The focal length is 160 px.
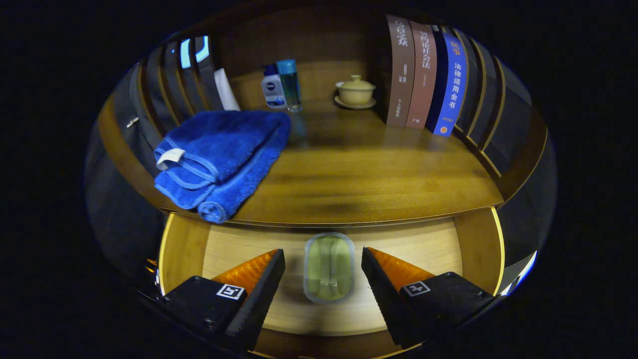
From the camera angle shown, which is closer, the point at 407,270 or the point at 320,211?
the point at 407,270

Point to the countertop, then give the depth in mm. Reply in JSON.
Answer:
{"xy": [359, 174], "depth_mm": 177}

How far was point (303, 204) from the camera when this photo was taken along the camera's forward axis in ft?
0.514

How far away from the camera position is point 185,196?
0.457ft

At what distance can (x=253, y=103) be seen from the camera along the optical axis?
351 mm

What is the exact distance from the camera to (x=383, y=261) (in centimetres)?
10.8

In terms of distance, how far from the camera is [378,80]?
0.250 meters

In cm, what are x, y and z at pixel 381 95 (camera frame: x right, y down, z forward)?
(11.1, -19.6, 24.8)

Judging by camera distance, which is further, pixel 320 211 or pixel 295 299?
pixel 295 299

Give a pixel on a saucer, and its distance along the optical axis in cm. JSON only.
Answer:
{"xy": [359, 106], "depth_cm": 27.2}

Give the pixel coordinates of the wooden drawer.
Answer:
(184,249)

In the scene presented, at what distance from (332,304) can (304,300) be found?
0.134ft

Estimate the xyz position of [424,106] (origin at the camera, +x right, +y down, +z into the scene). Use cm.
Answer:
(16.8, -15.0, 19.7)

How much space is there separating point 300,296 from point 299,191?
7.06 inches

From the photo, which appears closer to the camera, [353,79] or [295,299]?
[295,299]

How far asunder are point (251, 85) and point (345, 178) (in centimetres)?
36.8

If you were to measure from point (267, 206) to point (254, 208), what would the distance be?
15 millimetres

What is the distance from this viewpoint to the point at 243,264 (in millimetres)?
101

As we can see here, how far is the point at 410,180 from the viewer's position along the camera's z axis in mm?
164

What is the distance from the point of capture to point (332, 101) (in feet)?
1.065

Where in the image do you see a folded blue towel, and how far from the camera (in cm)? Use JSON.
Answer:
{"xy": [219, 154], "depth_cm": 14.2}
